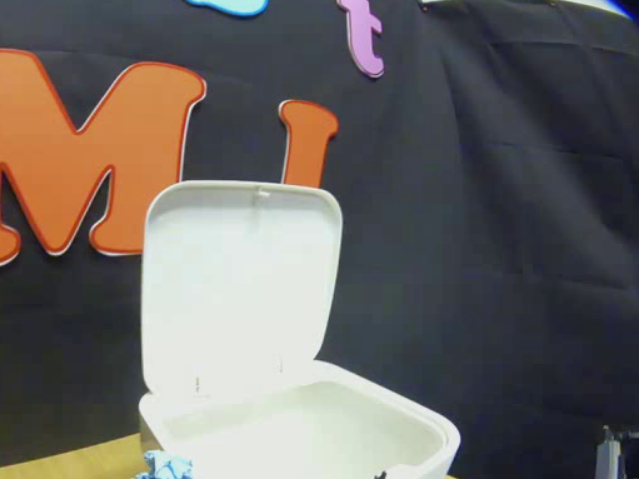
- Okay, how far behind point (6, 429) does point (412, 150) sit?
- Estimated 0.565 metres.
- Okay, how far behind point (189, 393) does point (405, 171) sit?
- Estimated 0.617 metres.
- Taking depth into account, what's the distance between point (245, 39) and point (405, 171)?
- The distance is about 0.469 metres.
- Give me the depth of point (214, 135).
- It's 0.571 metres away.
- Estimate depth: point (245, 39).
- That's 0.606 metres.
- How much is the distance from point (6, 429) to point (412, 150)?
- ~0.998 metres
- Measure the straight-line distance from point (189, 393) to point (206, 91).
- ~0.479 metres
